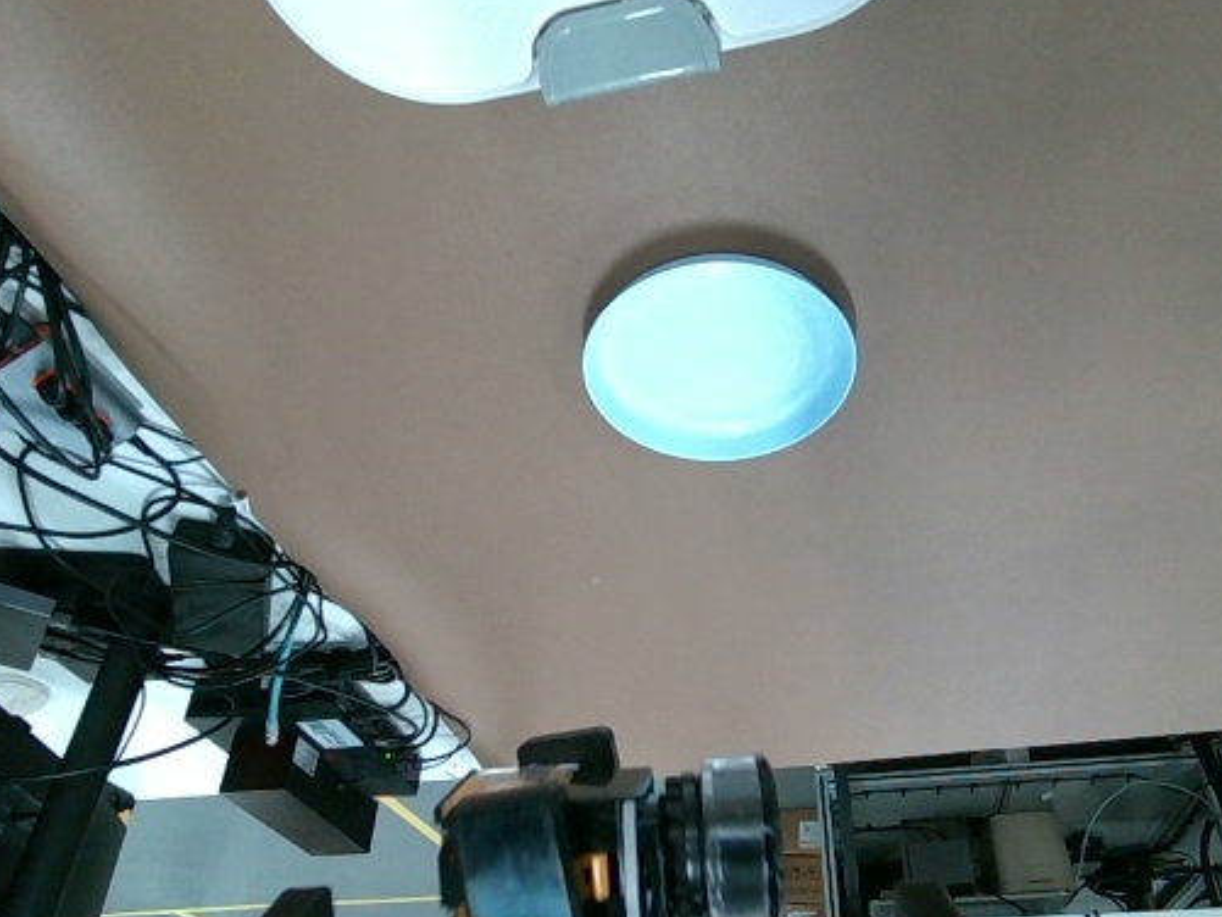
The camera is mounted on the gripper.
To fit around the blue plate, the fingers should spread seven inches.
